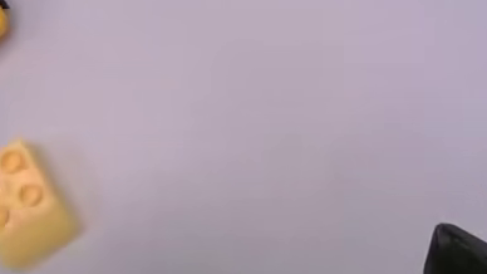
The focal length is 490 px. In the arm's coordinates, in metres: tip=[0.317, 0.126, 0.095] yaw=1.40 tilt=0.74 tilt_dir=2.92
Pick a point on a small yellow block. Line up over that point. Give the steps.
Small yellow block: pixel (25, 223)
Spot straight below the gripper: (177, 236)
Gap right in the image: about -0.063 m
Gap up in the image: about 0.006 m
Image right, in the arm's axes = (cos(yaw), sin(yaw)) = (cos(1.40), sin(1.40)) = (0.170, 0.985)
Image up, in the arm's axes = (-sin(yaw), cos(yaw)) = (-0.985, 0.170)
Move = gap right * image right + gap up * image up = -0.063 * (0.170, 0.985) + 0.006 * (-0.985, 0.170) = (-0.017, -0.061) m
Goal = tip + move = (0.317, 0.126) + (-0.017, -0.061) = (0.300, 0.065) m
Length of the move = sqrt((-0.017)^2 + (-0.061)^2) = 0.063 m
Lined up already (within 0.02 m)? 0.063 >= 0.02, so no
